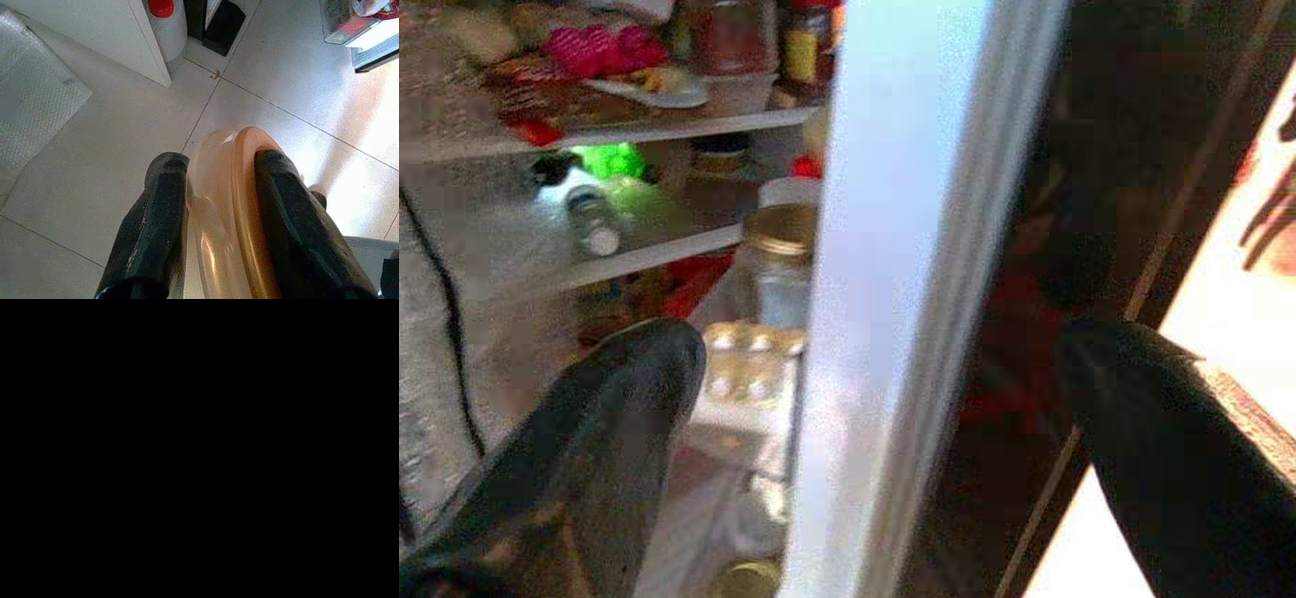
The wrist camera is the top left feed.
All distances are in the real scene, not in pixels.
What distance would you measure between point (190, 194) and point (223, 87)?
651 millimetres

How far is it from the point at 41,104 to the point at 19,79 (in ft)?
0.284

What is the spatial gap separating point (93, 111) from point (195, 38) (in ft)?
1.098

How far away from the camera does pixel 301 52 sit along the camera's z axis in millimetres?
697

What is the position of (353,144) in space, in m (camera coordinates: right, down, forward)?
(0.415, -0.020, 0.694)

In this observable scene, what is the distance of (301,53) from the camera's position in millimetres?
697

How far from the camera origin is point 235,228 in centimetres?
6.3

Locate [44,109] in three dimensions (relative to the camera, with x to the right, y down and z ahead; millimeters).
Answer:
(-419, -114, 673)

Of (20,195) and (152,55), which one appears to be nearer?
(152,55)

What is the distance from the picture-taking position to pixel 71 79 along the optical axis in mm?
676

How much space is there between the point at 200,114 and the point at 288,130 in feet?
0.792

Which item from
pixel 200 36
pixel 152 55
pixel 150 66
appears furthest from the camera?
pixel 200 36

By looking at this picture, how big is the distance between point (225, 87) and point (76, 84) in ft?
1.300

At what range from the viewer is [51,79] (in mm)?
673

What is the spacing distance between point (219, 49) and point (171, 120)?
0.739ft

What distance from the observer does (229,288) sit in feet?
0.204

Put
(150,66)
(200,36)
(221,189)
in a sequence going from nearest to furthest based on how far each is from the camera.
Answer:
(221,189)
(150,66)
(200,36)

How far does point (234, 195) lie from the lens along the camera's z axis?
0.220 feet

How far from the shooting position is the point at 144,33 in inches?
14.36

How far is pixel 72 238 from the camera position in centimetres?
68.4

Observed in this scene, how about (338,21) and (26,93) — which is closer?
(338,21)

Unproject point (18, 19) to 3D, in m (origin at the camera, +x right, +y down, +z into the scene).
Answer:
(-0.484, -0.351, 0.671)

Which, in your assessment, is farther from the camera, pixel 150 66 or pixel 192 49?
pixel 192 49
